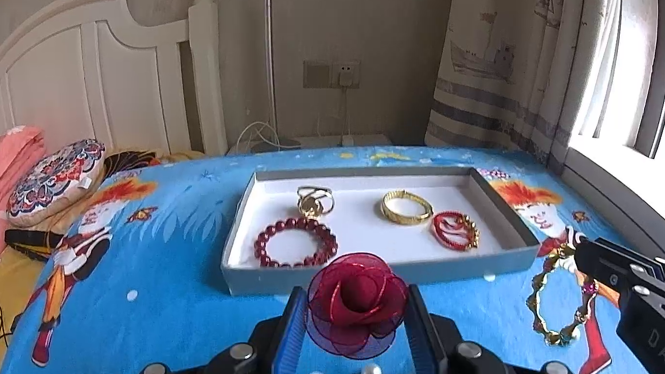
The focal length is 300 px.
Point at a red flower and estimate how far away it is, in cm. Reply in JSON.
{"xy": [355, 295], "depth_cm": 10.6}
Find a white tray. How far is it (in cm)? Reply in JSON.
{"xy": [412, 250], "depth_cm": 29.0}
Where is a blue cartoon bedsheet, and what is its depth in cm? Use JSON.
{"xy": [133, 292], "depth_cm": 22.5}
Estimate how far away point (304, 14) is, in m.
0.730
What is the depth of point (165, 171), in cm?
40.5
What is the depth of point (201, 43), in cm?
66.2
